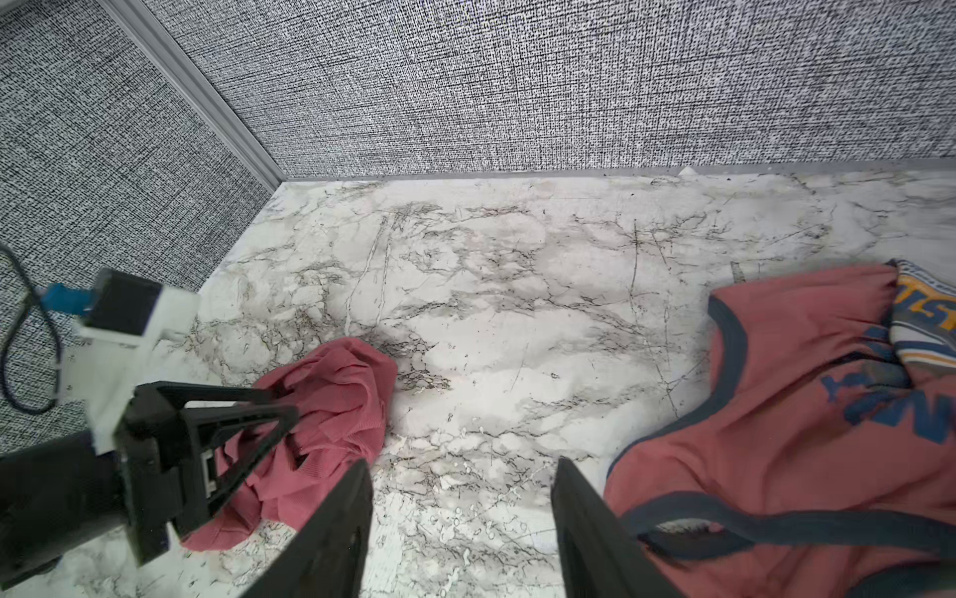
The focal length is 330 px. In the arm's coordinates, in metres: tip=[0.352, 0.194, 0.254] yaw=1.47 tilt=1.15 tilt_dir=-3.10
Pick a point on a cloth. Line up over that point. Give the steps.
Cloth: at (340, 382)
Going straight down, the gripper lands at: (548, 536)
Error right in the image ~ -0.184 m
Error up in the image ~ 0.121 m
Image right, in the arm's axes = (cos(yaw), sin(yaw)) = (cos(1.47), sin(1.47)) = (0.101, 0.995)
Image up, in the arm's axes = (-sin(yaw), cos(yaw)) = (-0.995, 0.101)
Move = error right * image right + error up * image up = -0.184 * (0.101, 0.995) + 0.121 * (-0.995, 0.101) = (-0.139, -0.171) m
New position = tip + move = (0.352, 0.194) + (-0.139, -0.171) = (0.213, 0.023) m
Length of the move = sqrt((-0.139)**2 + (-0.171)**2) = 0.220 m
Lined up before moving (within 0.02 m)? 0.220 >= 0.02, so no
